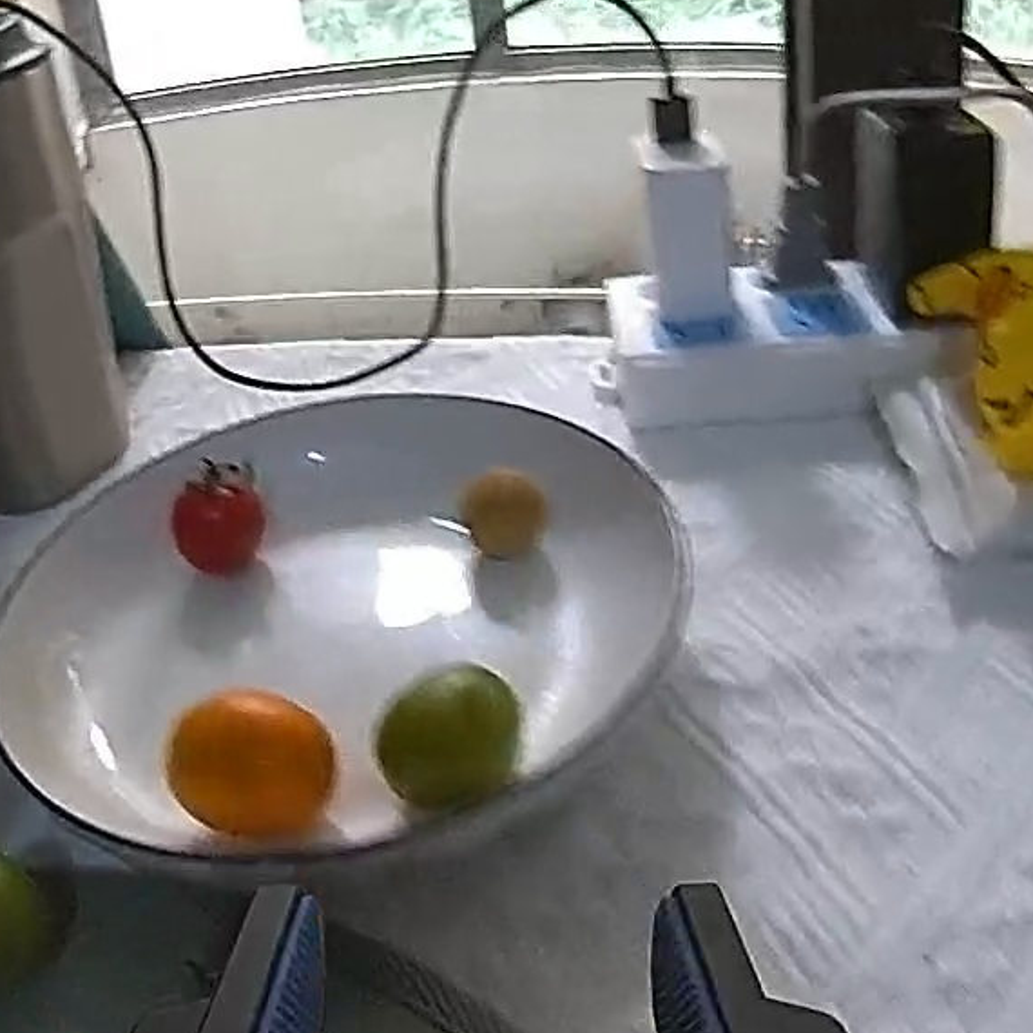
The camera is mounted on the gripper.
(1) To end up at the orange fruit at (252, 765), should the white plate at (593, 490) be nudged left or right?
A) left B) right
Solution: A
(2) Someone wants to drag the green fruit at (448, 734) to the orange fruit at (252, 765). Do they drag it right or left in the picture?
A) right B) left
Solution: B
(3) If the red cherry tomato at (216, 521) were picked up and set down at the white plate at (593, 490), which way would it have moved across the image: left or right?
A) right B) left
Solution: A
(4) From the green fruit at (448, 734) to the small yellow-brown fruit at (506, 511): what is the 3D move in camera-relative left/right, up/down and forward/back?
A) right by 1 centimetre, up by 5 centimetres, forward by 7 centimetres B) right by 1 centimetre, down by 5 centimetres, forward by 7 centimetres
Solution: A
